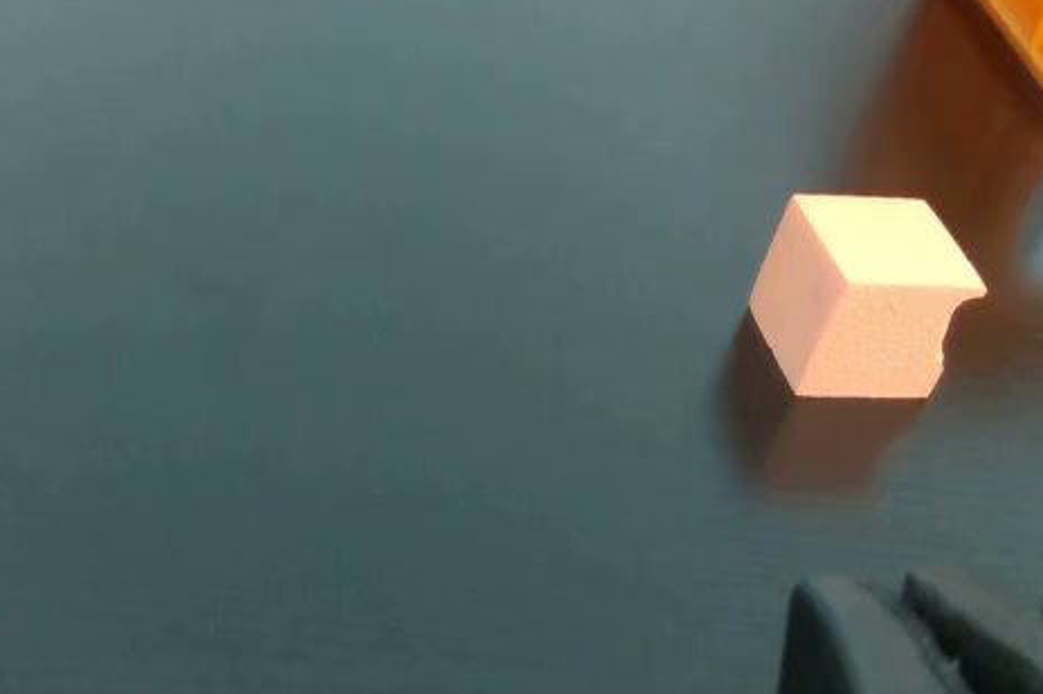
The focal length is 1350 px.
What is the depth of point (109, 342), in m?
0.324
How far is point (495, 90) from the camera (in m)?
0.442
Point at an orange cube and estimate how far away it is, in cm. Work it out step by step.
Location: (864, 293)
Endpoints: (751, 295), (969, 299)
Apparent size = sqrt((969 - 751)^2 + (299 - 295)^2) = 218 px
Physical size: about 5.3 cm
Depth = focal length * physical size / apparent size = 1350 * 5.3 / 218 = 32.8 cm
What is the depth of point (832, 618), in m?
0.102
